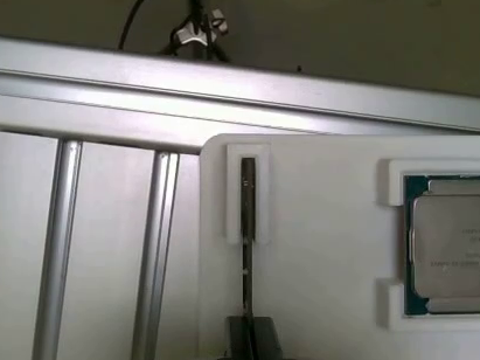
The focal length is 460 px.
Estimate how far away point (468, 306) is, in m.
0.167
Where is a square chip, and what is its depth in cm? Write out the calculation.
Position in the image: (465, 219)
Edge pixels: (464, 177), (464, 312)
Apparent size = 312 - 177 = 135 px
Actual size ~ 5.0 cm
Distance from the camera = focal length * actual size / apparent size = 460 * 5.0 / 135 = 17.0 cm
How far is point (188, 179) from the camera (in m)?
0.187
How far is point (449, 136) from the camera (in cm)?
18.4
